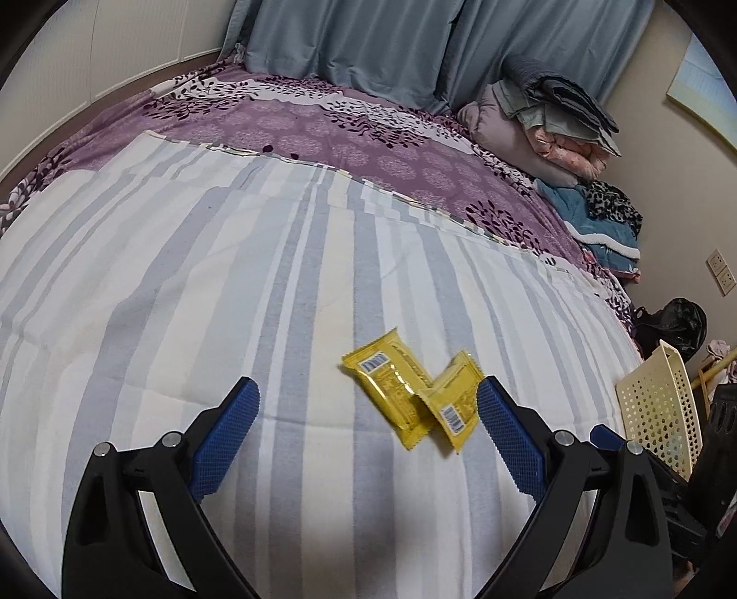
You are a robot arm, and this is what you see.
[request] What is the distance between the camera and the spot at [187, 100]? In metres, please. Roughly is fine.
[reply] Roughly 0.55 m.
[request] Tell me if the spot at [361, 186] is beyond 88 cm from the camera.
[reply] nope
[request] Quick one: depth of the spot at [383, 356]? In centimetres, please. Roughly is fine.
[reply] The spot at [383, 356] sits about 20 cm away.
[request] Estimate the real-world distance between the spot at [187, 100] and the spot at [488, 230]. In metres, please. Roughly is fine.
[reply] My estimate is 0.92 m.
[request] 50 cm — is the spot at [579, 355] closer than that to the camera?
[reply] yep
